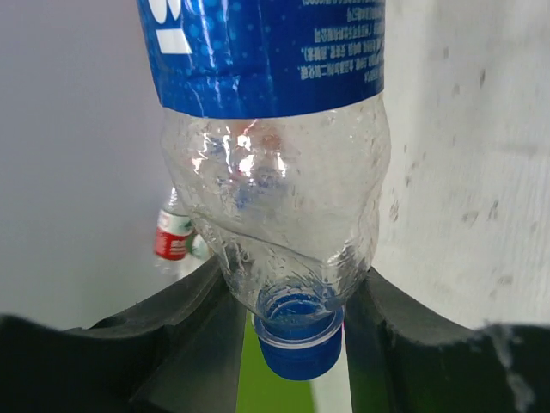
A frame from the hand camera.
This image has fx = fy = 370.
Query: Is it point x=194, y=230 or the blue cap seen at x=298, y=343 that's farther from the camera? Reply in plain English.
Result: Point x=194, y=230 is deeper.
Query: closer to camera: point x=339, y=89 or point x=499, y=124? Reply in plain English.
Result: It's point x=339, y=89.
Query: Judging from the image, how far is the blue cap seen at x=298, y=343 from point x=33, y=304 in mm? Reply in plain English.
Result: 653 millimetres
